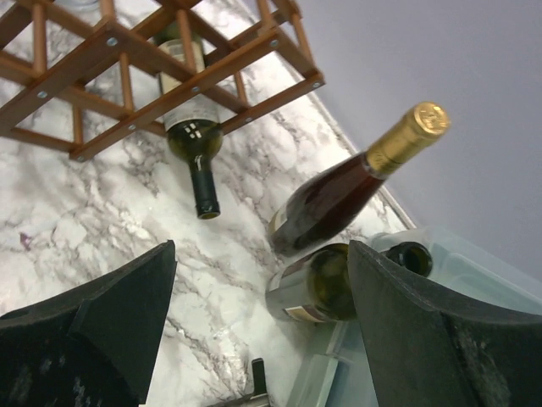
What depth does the camera see the surface at (212, 37) at? A rough figure will do. Don't use digits. Answer: Eighteen inches
Estimate the real-world distance between the upright green bottle at (326, 283) and the surface at (212, 37). A rough figure will do. Don't use digits. Answer: Fourteen inches
At what distance from the camera does the surface at (417, 248) appear? A rough figure will do. Don't use digits. Answer: Nine inches
Please tell me the depth of the upright green bottle at (326, 283) as seen from the camera. A rough figure will do. Don't use digits. Answer: Twelve inches
What depth would a depth sensor at the camera report for the surface at (42, 52)? A rough figure will do. Don't use digits. Answer: Thirteen inches
Is the gap between the camera and the surface at (202, 377) smaller than 23 inches? Answer: Yes
